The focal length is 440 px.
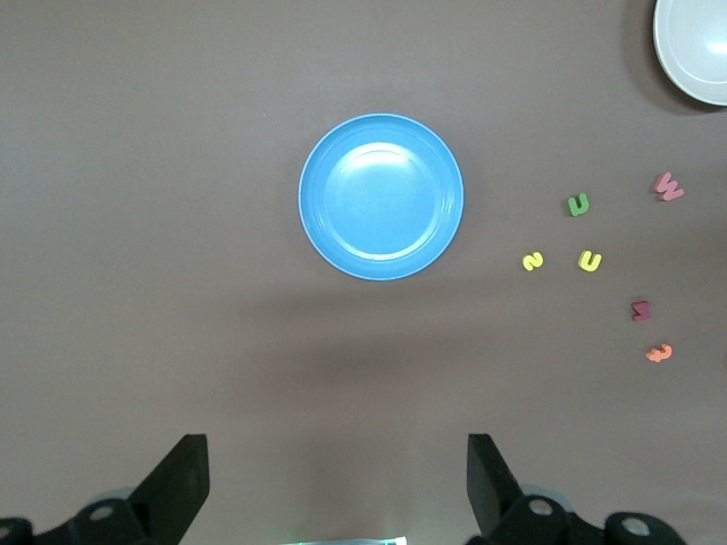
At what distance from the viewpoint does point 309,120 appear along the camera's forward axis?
1.740ft

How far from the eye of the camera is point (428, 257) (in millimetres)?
547

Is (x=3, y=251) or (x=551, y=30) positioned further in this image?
(x=3, y=251)

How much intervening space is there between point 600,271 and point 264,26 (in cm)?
51.4

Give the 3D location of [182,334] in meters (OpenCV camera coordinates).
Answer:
(-0.246, 0.076, 0.585)

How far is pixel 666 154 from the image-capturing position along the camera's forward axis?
54.0 centimetres

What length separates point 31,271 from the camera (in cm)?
56.7

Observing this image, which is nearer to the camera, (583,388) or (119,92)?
(119,92)

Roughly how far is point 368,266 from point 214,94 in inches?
10.92

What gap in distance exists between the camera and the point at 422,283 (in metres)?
0.572

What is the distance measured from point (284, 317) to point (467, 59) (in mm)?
390

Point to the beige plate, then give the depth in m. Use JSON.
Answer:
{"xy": [691, 52], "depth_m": 0.509}

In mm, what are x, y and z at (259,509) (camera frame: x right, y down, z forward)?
(-158, 340, 641)

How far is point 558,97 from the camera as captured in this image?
52.6cm

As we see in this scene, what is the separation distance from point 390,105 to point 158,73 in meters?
0.278

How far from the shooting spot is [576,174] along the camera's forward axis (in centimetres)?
54.5

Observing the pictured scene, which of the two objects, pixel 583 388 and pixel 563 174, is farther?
pixel 583 388

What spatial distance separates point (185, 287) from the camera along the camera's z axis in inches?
22.52
